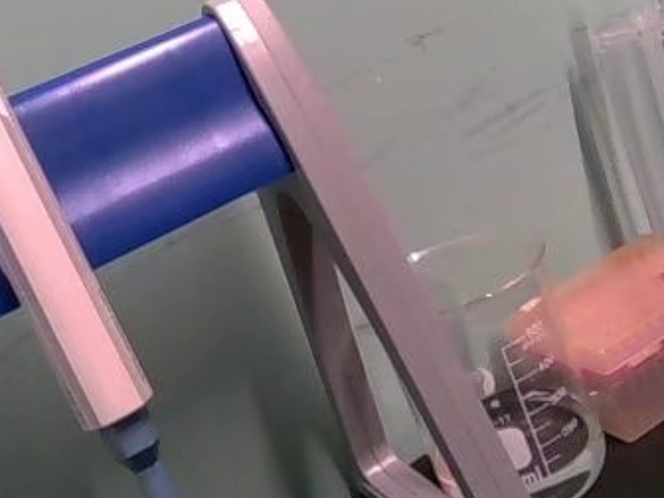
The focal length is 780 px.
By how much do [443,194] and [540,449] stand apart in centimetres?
14.3

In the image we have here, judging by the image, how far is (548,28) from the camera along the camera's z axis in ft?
1.39

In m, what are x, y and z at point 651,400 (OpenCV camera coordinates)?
(0.152, 0.072, 0.378)

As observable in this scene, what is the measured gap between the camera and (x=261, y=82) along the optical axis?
0.22m

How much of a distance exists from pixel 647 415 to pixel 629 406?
0.01m

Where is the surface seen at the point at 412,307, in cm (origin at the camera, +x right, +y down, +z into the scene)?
(2.6, 1.9, 25.5)

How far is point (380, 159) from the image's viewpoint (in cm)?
40.5

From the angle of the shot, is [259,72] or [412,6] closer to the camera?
[259,72]

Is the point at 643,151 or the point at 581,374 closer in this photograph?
the point at 581,374

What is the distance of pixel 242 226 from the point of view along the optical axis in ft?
1.29

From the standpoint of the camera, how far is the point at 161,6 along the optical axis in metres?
0.35

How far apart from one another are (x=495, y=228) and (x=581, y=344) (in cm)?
9.0

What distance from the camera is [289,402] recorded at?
1.376 ft

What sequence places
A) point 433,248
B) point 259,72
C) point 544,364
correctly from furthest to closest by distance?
point 433,248
point 544,364
point 259,72

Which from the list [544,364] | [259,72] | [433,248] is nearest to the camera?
[259,72]

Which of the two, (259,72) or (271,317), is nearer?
(259,72)

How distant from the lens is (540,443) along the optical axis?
0.35 m

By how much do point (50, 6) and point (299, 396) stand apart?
23.0 cm

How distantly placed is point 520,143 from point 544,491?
0.610 ft

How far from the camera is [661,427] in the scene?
372 mm

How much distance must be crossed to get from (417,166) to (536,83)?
83 millimetres

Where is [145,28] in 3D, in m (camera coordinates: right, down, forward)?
(-0.085, -0.101, 0.349)

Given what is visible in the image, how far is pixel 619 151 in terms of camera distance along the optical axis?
0.46 m
